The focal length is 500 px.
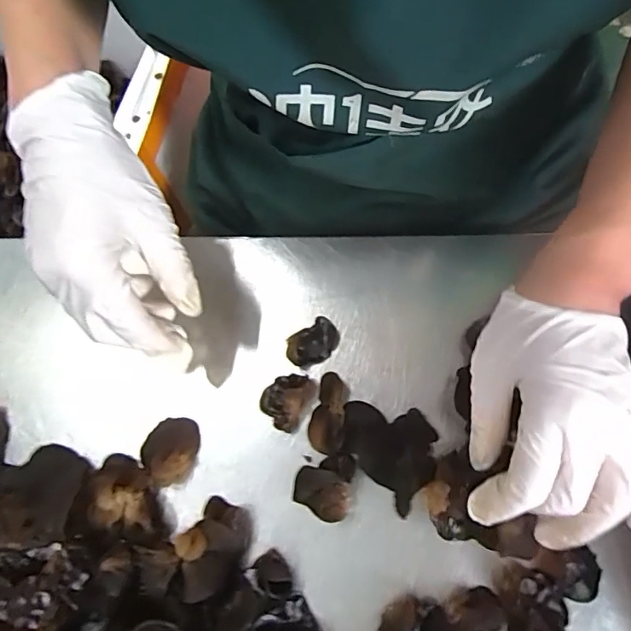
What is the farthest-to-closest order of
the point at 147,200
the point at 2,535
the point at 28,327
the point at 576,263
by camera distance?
the point at 28,327 > the point at 2,535 > the point at 147,200 > the point at 576,263

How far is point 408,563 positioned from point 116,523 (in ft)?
0.550

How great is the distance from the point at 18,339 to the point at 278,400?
19.3cm

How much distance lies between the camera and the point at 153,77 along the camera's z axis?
18.75 inches

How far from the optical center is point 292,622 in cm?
29.3

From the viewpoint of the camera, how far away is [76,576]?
0.300 metres

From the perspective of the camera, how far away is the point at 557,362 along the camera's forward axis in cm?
22.5

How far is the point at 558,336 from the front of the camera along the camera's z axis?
0.230m

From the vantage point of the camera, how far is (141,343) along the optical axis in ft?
0.943

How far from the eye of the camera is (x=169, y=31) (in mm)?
228

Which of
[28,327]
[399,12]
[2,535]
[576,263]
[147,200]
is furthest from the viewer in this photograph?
[28,327]

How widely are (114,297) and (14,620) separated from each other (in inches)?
6.83

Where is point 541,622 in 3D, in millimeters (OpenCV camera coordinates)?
(119, 156, 266)

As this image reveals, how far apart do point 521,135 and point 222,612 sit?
0.344 m

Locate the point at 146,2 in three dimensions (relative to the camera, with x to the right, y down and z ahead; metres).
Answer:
(-0.075, -0.142, 0.220)

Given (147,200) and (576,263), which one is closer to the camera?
(576,263)

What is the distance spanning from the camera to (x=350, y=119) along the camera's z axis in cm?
26.2

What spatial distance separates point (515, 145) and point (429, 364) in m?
0.161

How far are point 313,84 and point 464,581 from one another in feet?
0.930

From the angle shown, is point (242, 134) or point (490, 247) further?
point (242, 134)

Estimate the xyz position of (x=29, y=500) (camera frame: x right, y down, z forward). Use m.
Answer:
(-0.157, 0.101, 0.302)

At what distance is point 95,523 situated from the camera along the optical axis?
305mm

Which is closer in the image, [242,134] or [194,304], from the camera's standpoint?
[194,304]
